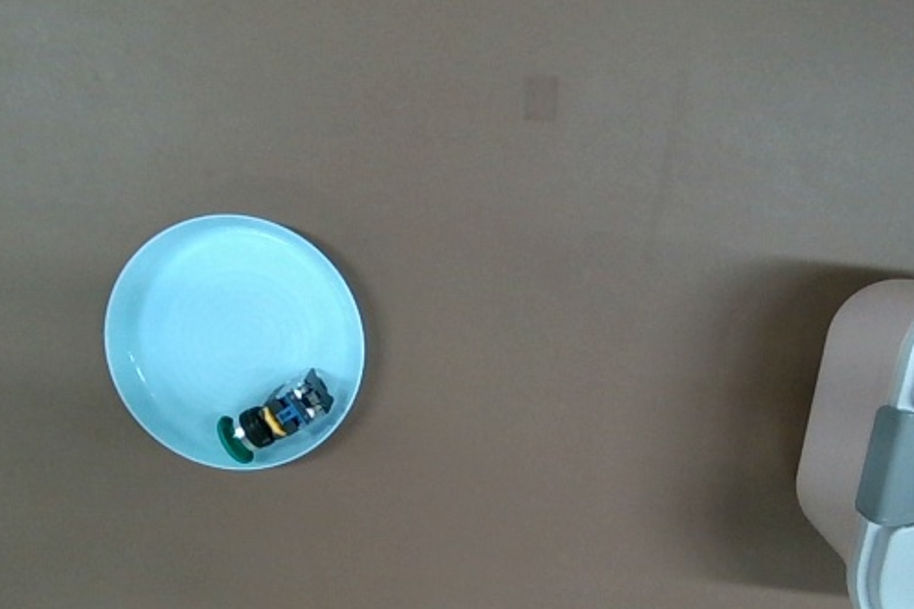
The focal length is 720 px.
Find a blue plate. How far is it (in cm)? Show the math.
Location: (225, 306)
Edge pixels: (141, 248), (327, 434)
Size in the image = sqrt((327 - 141)^2 + (434 - 248)^2) = 263 px
True size ≈ 18.4 cm
Depth = focal length * true size / size in the image = 720 * 18.4 / 263 = 50.4 cm
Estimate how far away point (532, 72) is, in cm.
48.4
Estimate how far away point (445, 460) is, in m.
0.542
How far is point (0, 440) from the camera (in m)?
0.539
